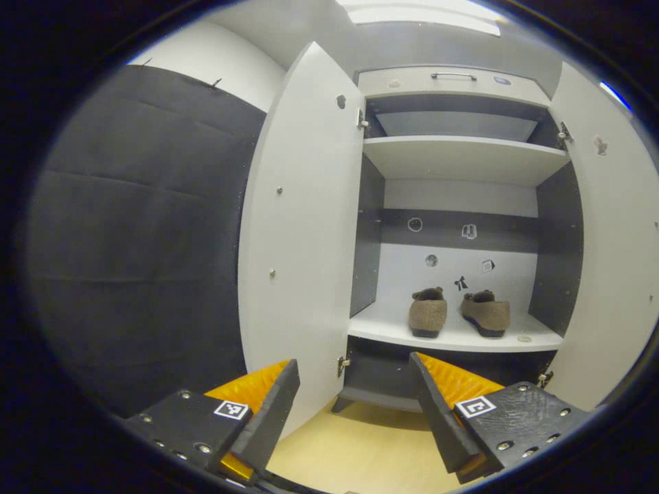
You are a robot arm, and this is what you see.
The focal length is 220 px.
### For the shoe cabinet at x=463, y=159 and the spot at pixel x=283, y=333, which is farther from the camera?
the shoe cabinet at x=463, y=159

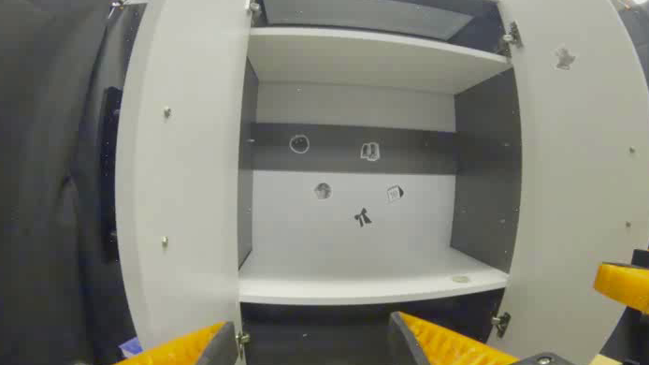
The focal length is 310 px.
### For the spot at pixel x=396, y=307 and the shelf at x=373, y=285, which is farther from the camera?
the spot at pixel x=396, y=307

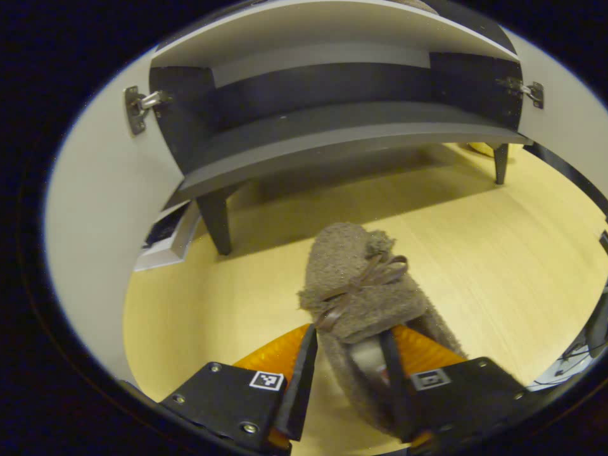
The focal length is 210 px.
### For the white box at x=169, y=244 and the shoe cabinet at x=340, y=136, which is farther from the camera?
the white box

